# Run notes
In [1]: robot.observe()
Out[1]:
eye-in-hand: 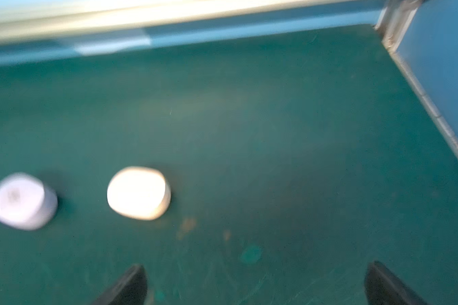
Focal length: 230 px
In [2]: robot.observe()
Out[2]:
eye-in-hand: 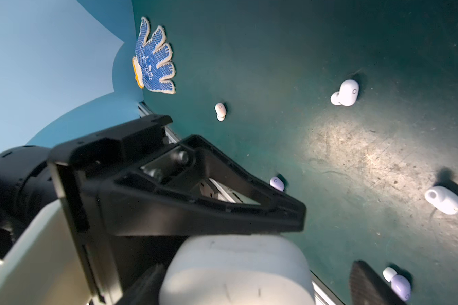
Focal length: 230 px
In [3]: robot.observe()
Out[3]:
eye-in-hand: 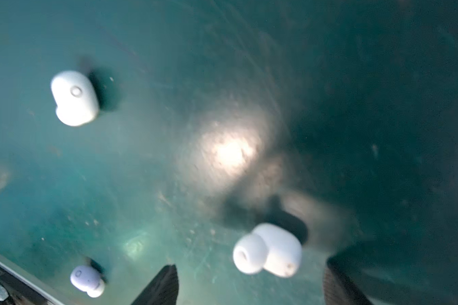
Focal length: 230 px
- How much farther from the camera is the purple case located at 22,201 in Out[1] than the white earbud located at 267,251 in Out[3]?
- 13.9 centimeters
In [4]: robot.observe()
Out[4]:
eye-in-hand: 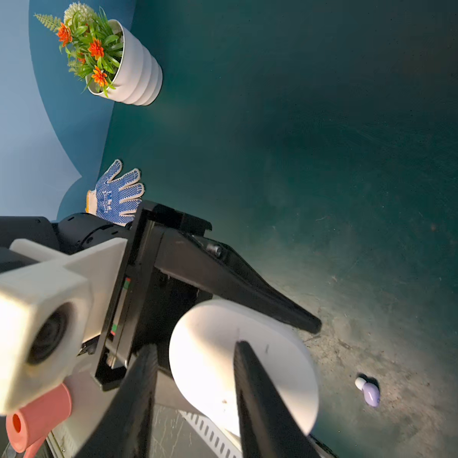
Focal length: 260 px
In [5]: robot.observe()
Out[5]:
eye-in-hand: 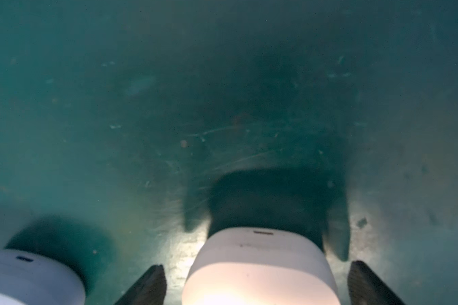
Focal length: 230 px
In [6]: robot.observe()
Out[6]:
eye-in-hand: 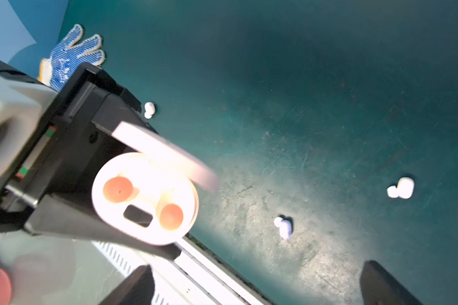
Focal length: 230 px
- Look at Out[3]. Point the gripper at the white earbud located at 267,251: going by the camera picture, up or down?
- Up
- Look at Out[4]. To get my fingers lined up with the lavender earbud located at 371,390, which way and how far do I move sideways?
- Right by 20.6 centimeters
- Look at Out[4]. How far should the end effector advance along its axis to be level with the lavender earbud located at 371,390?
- Roughly 11.1 centimeters
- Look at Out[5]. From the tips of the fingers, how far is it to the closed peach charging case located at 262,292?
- Roughly 1.4 centimeters
